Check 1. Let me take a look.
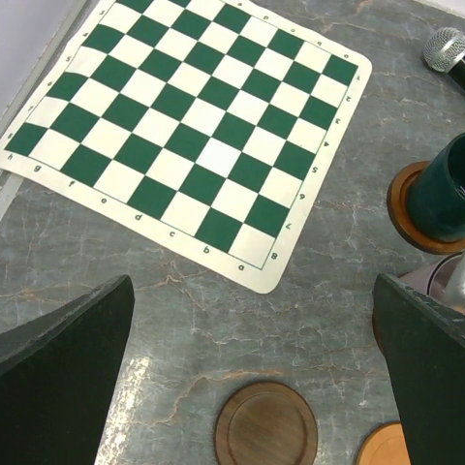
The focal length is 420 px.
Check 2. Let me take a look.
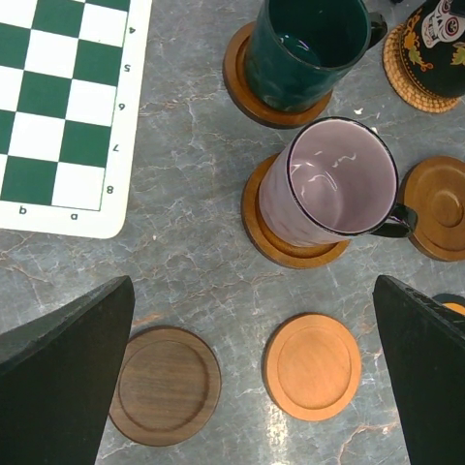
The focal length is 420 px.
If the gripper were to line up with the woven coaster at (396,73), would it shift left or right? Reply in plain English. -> From the hand's current position, the woven coaster at (396,73) is to the right.
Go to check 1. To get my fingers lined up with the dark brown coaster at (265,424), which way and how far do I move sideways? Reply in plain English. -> The side offset from the fingertips to the dark brown coaster at (265,424) works out to 0.008 meters to the right.
